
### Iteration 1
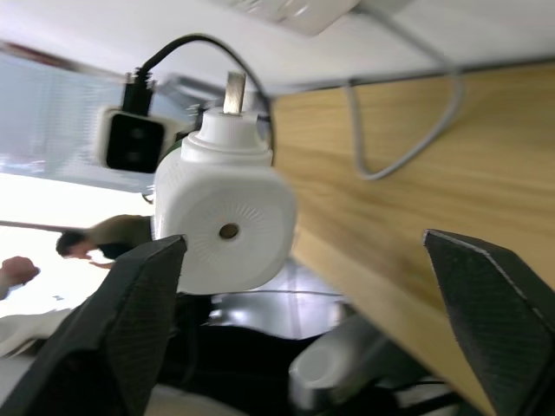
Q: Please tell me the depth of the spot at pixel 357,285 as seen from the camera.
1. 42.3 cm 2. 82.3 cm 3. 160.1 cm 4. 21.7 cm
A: 1. 42.3 cm
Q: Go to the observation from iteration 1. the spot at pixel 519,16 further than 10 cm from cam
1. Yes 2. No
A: 1. Yes

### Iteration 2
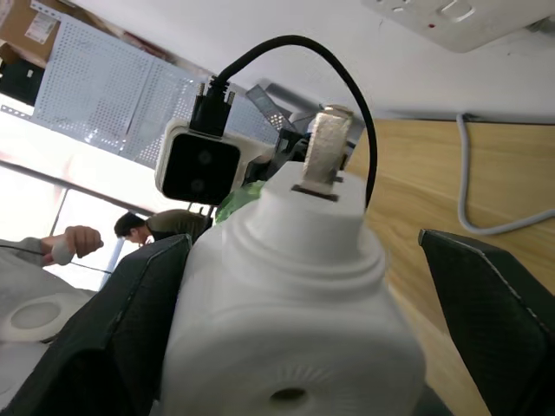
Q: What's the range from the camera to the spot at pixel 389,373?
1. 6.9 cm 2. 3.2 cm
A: 1. 6.9 cm

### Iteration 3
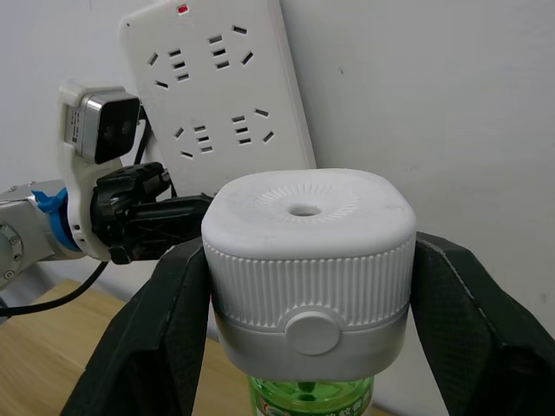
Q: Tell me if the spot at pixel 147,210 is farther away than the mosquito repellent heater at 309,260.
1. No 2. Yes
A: 2. Yes
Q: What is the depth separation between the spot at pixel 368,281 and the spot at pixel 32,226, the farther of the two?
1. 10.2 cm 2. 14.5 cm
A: 2. 14.5 cm
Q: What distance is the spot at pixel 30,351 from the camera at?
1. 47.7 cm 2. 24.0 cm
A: 1. 47.7 cm
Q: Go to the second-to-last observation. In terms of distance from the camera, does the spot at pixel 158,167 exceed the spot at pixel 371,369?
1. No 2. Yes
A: 2. Yes
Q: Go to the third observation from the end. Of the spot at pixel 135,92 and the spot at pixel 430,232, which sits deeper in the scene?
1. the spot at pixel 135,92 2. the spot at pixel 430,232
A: 1. the spot at pixel 135,92
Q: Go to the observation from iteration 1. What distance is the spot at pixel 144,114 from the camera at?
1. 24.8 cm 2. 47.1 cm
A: 1. 24.8 cm
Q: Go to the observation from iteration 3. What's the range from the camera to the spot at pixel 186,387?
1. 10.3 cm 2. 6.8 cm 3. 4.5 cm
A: 2. 6.8 cm
